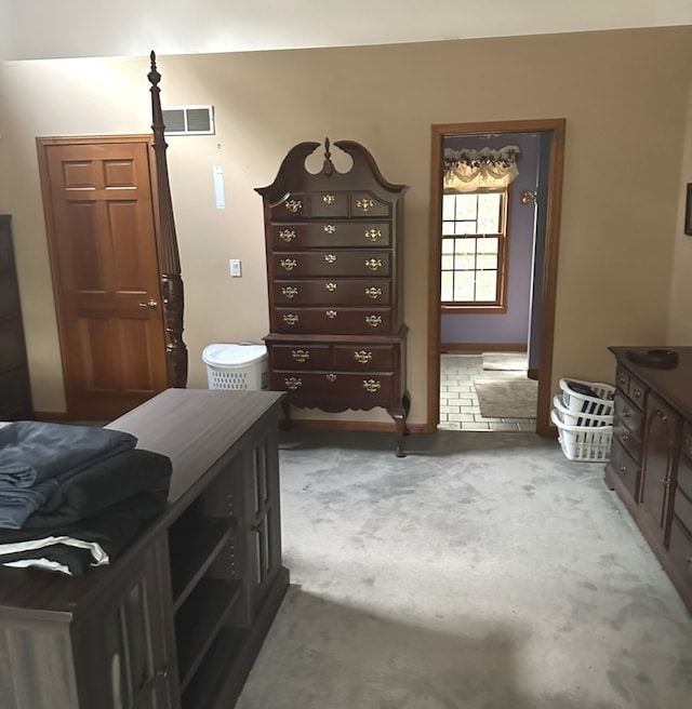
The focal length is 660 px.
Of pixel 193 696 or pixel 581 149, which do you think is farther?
pixel 581 149

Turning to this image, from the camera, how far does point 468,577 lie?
2.82 meters

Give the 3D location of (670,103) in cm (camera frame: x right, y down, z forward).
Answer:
(193, -150, 390)

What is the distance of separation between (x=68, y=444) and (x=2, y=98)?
3966 millimetres

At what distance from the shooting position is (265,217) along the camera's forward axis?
4.06 metres

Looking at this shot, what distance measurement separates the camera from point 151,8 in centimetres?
458

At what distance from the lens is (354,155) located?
3.88 meters

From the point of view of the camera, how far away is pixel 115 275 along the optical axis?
15.1 feet

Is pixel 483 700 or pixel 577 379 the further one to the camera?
pixel 577 379

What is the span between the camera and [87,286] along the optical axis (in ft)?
15.4

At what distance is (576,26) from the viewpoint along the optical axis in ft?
14.0

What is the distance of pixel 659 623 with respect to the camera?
8.17 feet

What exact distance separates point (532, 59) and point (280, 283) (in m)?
2.04

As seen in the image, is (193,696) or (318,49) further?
(318,49)

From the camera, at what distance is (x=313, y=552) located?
9.93ft

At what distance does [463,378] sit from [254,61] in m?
3.41

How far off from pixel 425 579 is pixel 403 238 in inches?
89.9

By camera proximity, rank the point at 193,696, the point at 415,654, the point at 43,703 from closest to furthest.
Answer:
the point at 43,703 → the point at 193,696 → the point at 415,654

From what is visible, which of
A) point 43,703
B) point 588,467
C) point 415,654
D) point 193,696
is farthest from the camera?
point 588,467

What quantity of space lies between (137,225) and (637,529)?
11.8ft

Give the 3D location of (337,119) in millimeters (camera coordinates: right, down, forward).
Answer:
(-52, -1507, 4203)

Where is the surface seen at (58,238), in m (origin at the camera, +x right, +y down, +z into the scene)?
(-2.02, -0.82, 4.61)

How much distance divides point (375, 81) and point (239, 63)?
2.93 feet
